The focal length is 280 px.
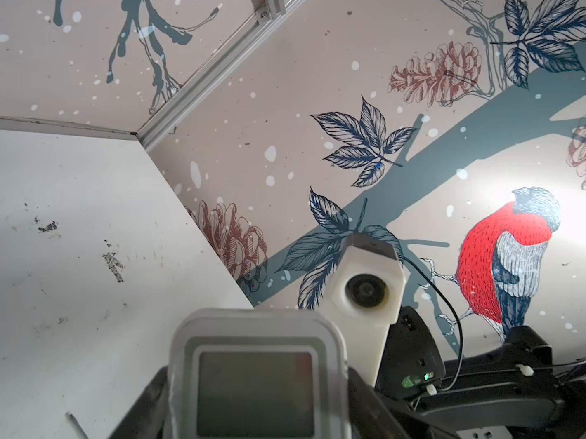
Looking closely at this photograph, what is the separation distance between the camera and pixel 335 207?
2.240 feet

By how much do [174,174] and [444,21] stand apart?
66.8 centimetres

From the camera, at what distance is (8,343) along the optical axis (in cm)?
21.7

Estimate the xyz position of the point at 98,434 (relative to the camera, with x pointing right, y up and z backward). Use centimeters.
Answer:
(-19.0, -19.6, -24.7)

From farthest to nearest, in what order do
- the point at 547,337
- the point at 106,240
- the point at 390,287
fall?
the point at 547,337
the point at 106,240
the point at 390,287

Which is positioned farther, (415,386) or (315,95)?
(315,95)

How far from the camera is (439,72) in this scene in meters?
0.61

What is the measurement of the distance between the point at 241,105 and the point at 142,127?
0.26 meters

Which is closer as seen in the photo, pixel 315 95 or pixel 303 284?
pixel 315 95

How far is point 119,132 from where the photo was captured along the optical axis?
595 mm

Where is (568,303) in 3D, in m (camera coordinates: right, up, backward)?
(0.593, -0.172, -0.695)

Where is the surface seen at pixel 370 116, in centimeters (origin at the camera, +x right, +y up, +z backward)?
(16.4, 21.0, -63.7)

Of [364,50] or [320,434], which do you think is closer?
[320,434]

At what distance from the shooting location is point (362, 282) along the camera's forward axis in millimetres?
160

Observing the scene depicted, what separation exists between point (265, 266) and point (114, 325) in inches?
17.18

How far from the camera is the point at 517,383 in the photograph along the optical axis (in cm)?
30.3

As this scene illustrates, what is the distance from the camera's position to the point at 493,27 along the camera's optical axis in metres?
0.59

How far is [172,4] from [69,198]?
328 mm

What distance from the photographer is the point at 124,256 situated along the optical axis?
39.2cm

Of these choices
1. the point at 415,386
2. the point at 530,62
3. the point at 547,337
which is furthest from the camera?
the point at 547,337

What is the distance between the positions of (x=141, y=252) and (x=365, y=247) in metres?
0.40

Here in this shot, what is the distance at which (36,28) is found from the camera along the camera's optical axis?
0.30 meters

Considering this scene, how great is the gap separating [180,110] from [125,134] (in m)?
0.14
